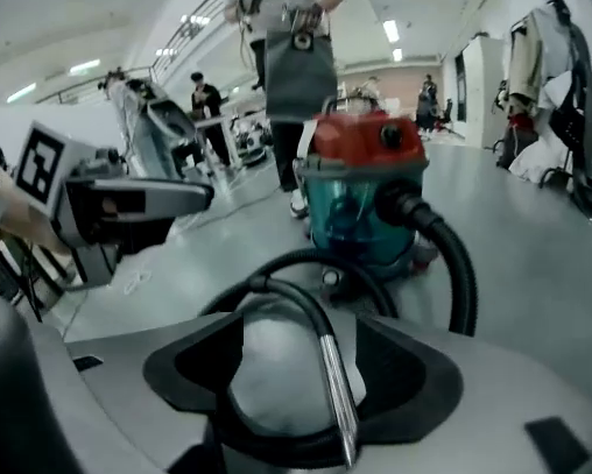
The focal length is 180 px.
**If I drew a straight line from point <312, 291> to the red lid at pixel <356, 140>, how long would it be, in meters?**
approx. 0.403 m

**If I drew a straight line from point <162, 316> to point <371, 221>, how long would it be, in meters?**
approx. 0.716 m

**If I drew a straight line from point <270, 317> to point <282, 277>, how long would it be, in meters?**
approx. 0.143 m

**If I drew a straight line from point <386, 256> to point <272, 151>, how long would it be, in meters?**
approx. 2.706 m

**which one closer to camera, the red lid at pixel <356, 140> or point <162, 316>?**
the red lid at pixel <356, 140>

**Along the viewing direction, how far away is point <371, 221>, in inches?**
approx. 13.6 in

